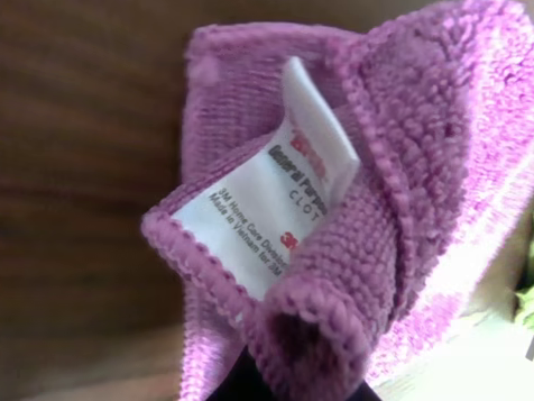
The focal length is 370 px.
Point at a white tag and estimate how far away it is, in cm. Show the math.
Location: (256, 213)
Edge pixels: (219, 258), (330, 109)
Size in the image = √((330 - 219)² + (258 - 109)²) = 186 px
Real size ≈ 3.7 cm
Depth = focal length · real size / size in the image = 370 · 3.7 / 186 = 7.4 cm
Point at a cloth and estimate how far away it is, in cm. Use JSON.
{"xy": [452, 87], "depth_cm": 7.0}
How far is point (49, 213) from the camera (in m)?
0.064
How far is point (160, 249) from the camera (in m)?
0.071
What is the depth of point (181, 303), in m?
0.091
